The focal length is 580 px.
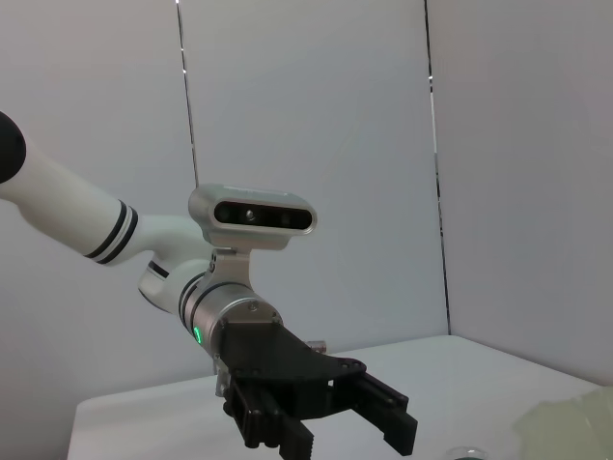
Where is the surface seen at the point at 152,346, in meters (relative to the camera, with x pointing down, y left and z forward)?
(0.170, 0.225, 0.860)

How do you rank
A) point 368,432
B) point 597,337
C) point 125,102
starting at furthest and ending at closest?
point 125,102 → point 597,337 → point 368,432

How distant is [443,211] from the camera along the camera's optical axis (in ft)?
3.228

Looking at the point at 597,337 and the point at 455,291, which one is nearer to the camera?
the point at 597,337

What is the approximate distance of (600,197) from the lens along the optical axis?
2.249 feet

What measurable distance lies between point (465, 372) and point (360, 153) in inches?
14.70

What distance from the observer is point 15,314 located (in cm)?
80.0

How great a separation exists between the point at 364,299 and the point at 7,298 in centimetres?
52.4

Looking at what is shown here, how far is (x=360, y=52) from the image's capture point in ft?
3.058

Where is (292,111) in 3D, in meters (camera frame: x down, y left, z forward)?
(-0.183, 0.021, 0.905)

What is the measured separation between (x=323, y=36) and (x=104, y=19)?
320mm

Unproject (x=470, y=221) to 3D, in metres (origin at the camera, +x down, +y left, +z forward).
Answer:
(-0.013, -0.259, 0.921)

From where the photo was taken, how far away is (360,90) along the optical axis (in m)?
0.936

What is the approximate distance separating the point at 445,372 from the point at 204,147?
470 mm

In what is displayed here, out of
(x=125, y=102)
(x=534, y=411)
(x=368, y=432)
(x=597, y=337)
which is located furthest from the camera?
(x=125, y=102)

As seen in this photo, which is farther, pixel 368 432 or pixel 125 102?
pixel 125 102

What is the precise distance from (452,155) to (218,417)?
1.773 ft

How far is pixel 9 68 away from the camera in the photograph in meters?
0.784

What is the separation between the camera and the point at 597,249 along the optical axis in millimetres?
700

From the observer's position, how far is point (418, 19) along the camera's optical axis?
95.7 centimetres

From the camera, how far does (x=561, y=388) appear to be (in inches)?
27.83

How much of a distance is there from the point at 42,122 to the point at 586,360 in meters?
0.776

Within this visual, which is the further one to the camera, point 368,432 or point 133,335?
point 133,335
